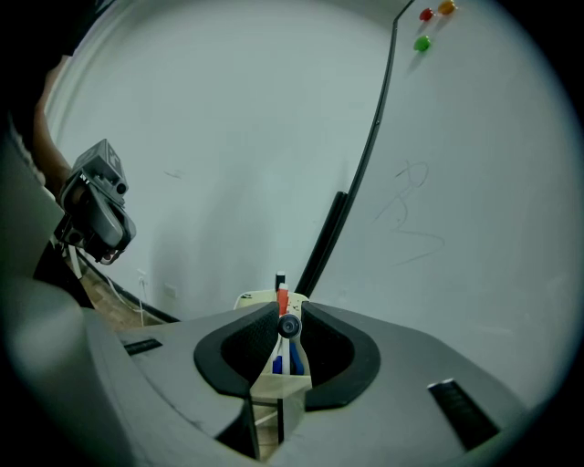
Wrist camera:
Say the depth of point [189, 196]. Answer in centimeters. 52.8
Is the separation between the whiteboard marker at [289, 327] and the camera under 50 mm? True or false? False
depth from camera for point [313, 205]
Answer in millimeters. 592
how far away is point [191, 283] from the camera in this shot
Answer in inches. 24.5
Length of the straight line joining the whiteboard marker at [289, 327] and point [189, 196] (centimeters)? 67.6
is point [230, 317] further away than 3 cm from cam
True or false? True
